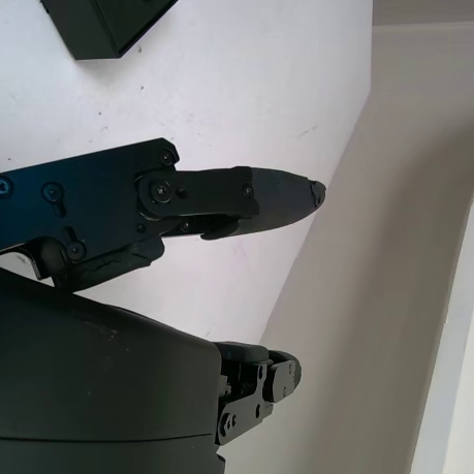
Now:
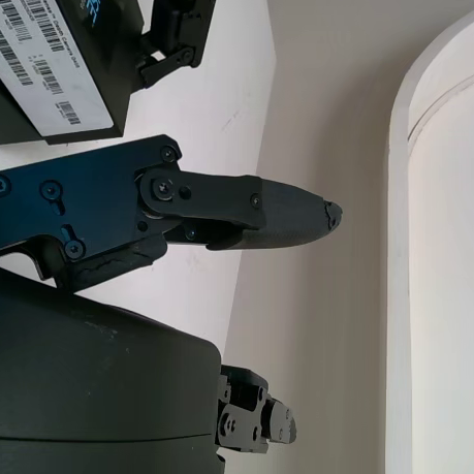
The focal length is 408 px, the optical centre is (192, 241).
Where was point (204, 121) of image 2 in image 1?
[280, 122]
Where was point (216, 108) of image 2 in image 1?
[295, 114]
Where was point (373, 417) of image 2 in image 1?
[395, 469]
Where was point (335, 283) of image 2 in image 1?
[383, 319]
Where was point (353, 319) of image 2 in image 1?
[396, 361]
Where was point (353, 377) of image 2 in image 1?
[382, 420]
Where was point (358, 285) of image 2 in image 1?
[409, 327]
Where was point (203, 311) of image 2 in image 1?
[239, 307]
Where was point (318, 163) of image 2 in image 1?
[392, 198]
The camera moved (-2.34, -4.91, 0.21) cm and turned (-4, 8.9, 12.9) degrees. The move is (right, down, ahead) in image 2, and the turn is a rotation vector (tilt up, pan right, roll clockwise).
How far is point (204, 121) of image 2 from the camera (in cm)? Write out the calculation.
Same point in image 1: (280, 122)
Lens distortion: small
Without the rotation = (280, 122) rotated by (4, -8.9, -12.9) degrees = (185, 83)
Shift in y = 83 - 121 = -38 px
Pixels from centre = 83 - 241 = -158 px
Depth = (focal length * move down - pixels from centre * move ahead) / shift = (408 * (-4.91) - (-158) * 0.21) / (-38) = (-2003.28 - (-33.18)) / (-38) = -1970.1 / (-38) = 51.8 cm
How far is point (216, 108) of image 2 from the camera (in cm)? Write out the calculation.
Same point in image 1: (295, 114)
Lens distortion: small
Without the rotation = (295, 114) rotated by (4, -8.9, -12.9) degrees = (198, 72)
Shift in y = 72 - 108 = -36 px
Pixels from centre = 72 - 241 = -169 px
Depth = (focal length * move down - pixels from centre * move ahead) / shift = (408 * (-4.91) - (-169) * 0.21) / (-36) = (-2003.28 - (-35.49)) / (-36) = -1967.79 / (-36) = 54.7 cm
